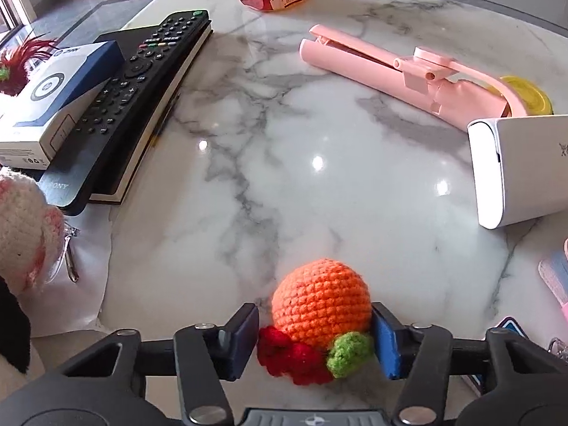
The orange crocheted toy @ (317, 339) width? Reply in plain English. It measures about 37 millimetres.
